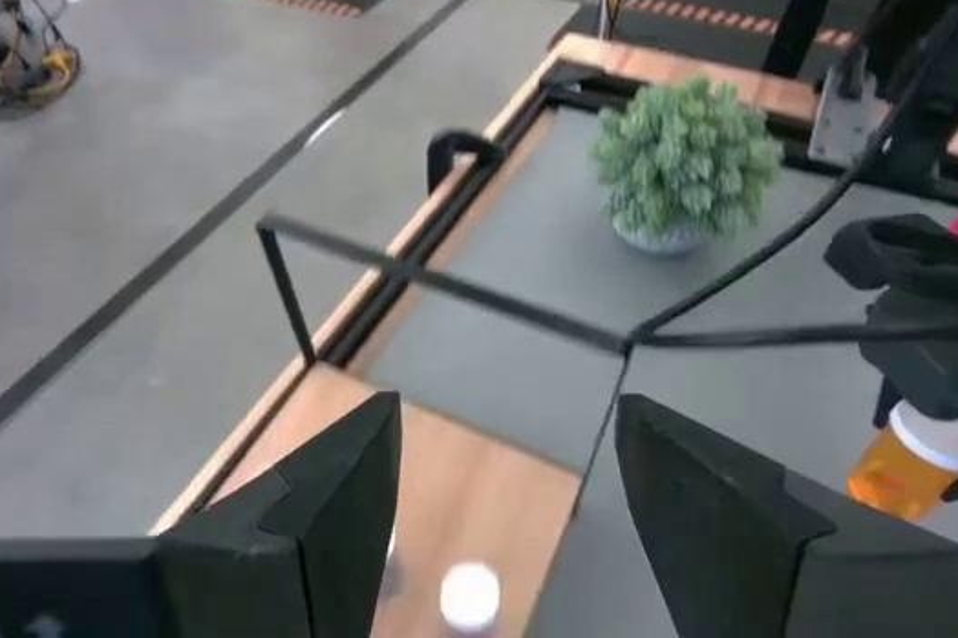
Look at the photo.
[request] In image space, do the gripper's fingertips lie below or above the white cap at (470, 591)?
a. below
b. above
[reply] b
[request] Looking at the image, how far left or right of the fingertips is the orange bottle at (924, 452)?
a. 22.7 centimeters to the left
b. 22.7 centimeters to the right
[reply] b
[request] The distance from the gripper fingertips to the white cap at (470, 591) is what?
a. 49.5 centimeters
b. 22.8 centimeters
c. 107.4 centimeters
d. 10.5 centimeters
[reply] b
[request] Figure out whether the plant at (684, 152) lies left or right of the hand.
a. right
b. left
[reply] a
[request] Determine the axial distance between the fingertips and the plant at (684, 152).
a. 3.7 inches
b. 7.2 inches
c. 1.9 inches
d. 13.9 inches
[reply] d
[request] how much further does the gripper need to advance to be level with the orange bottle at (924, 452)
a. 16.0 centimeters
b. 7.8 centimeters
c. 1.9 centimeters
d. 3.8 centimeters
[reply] a
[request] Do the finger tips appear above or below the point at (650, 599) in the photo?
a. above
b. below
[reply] a
